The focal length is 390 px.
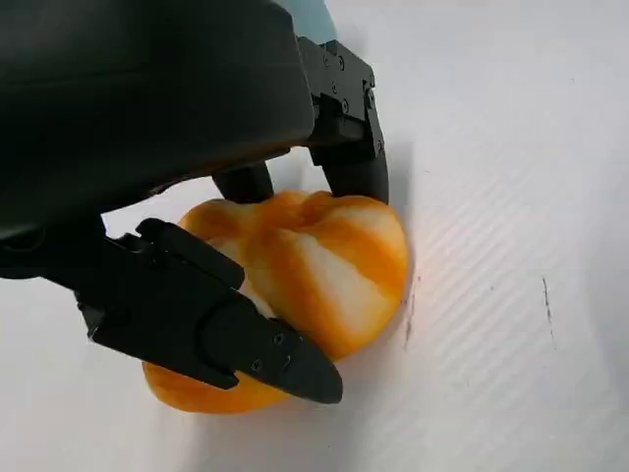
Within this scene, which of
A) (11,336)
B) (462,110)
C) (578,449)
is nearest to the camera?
(578,449)

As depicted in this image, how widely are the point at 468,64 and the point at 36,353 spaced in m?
0.300

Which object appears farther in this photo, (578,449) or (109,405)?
(109,405)

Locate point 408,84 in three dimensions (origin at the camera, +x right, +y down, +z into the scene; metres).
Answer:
(0.048, -0.083, 0.208)

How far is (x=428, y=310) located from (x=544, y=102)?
0.102 metres

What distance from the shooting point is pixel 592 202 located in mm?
133

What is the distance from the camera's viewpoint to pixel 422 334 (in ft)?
0.448

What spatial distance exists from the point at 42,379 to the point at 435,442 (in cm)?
22.3

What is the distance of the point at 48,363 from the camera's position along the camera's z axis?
8.92 inches

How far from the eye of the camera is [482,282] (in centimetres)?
13.7

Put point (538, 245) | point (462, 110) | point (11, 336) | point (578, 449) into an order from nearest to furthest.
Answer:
point (578, 449), point (538, 245), point (462, 110), point (11, 336)

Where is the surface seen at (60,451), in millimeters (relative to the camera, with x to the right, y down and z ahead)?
(-126, 104, 186)

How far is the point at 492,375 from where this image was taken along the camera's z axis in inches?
4.73

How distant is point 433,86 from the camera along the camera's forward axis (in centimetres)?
19.8

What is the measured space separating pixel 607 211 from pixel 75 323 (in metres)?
0.275

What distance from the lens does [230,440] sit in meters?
0.149

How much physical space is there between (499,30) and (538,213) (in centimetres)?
11.6

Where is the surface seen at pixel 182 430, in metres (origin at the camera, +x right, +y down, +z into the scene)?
(-0.058, 0.081, 0.161)

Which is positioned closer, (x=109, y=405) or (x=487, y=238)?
(x=487, y=238)

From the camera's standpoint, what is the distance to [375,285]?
130 millimetres

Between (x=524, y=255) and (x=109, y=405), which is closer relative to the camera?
(x=524, y=255)

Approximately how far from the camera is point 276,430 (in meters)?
0.143
